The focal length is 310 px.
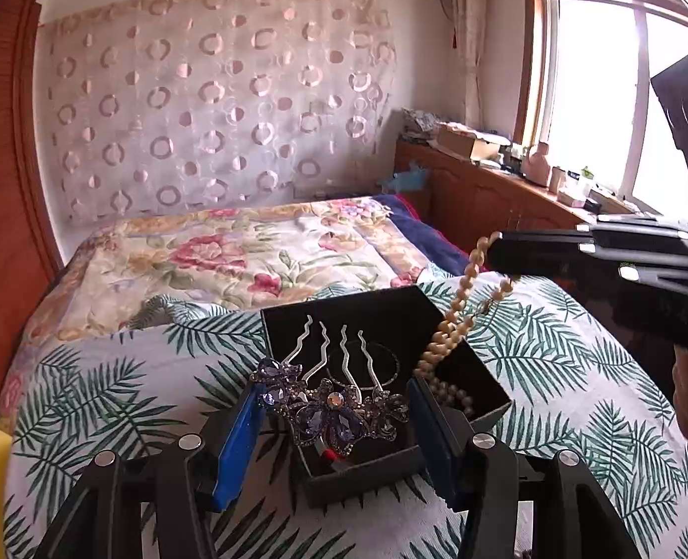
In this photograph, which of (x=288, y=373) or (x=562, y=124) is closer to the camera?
(x=288, y=373)

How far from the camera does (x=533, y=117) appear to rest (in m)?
1.480

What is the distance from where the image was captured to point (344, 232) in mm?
1148

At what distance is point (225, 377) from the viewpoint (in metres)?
0.224

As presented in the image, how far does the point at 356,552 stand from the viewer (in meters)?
0.122

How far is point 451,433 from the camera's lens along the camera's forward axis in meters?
0.078

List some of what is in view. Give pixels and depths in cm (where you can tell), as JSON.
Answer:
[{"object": "hair comb", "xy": [333, 404], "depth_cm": 10.2}, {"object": "pearl necklace", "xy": [458, 325]}]

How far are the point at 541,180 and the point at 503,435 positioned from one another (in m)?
1.607

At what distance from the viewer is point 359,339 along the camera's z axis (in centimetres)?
24.3

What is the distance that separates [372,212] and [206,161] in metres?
1.126

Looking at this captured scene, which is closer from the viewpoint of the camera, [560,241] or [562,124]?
[560,241]

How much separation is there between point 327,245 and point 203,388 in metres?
0.858

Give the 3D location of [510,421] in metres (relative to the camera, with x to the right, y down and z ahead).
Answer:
(0.136, 0.111, 0.202)

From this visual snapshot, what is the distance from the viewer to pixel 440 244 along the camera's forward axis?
1.119 m

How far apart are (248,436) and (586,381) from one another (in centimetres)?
32.8

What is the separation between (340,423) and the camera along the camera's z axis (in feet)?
0.333

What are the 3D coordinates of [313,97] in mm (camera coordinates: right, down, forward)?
(-185, -1166, 1707)

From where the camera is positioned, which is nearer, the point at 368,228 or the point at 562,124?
the point at 368,228
